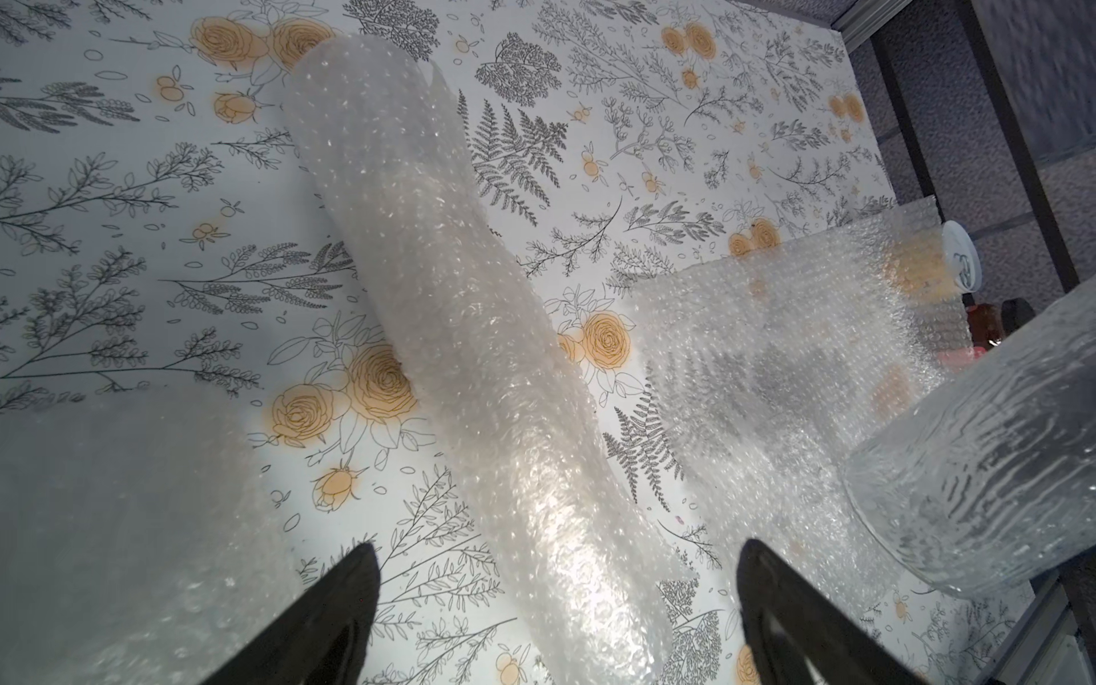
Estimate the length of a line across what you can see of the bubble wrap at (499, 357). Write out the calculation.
True span ≈ 7.2 cm
Edges: (417, 397), (554, 331)
Span in pixels = √((554 − 417)² + (397 − 331)²) = 152 px
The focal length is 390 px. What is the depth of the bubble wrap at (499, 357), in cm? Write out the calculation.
Depth = focal length × true span ÷ span in pixels = 390 × 7.2 ÷ 152 = 18.5 cm
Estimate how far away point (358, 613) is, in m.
0.09
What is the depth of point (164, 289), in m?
0.18
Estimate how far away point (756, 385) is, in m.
0.33
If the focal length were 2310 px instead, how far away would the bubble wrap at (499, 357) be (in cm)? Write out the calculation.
Depth = focal length × true span ÷ span in pixels = 2310 × 7.2 ÷ 152 = 109.4 cm
